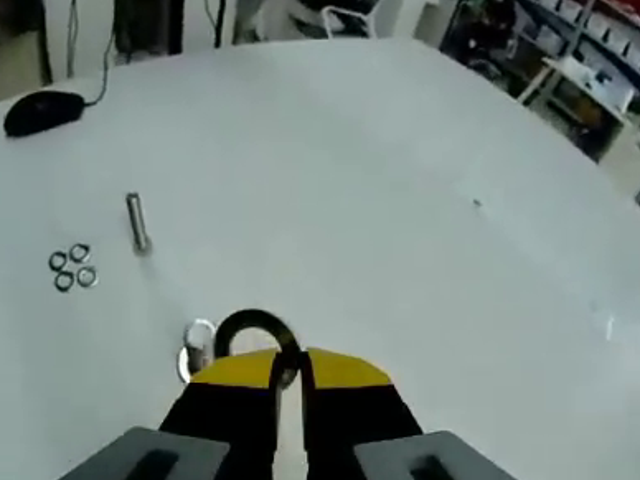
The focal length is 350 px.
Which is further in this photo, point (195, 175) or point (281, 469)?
point (195, 175)

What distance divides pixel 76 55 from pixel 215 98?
177.7cm

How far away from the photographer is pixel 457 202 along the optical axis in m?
0.41

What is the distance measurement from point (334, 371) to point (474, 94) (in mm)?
804

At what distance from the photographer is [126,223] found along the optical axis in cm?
26.6

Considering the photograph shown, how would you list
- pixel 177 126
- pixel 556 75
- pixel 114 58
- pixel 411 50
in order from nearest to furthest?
pixel 177 126 → pixel 411 50 → pixel 114 58 → pixel 556 75

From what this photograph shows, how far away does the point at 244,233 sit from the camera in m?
0.29

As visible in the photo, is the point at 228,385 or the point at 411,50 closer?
the point at 228,385

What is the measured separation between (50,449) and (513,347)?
376 millimetres

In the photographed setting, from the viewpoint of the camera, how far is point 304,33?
1998 millimetres

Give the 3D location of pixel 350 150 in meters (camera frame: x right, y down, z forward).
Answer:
(0.039, -0.108, 0.416)

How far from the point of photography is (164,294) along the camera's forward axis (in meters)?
0.24

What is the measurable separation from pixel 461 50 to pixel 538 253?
422.8cm

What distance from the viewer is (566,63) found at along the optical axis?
7.077ft

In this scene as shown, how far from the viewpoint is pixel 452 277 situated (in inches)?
12.69

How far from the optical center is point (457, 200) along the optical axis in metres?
0.41

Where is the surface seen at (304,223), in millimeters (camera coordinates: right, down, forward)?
(-14, -15, 320)

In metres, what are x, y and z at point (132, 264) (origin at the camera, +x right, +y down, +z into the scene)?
(-0.145, 0.023, 0.244)

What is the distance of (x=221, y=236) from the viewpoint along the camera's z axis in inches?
11.28

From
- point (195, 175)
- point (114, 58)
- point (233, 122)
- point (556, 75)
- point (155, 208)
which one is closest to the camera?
point (155, 208)

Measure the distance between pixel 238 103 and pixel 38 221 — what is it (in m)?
0.29

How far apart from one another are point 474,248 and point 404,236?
0.09 meters

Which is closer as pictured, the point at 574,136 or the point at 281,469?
the point at 281,469
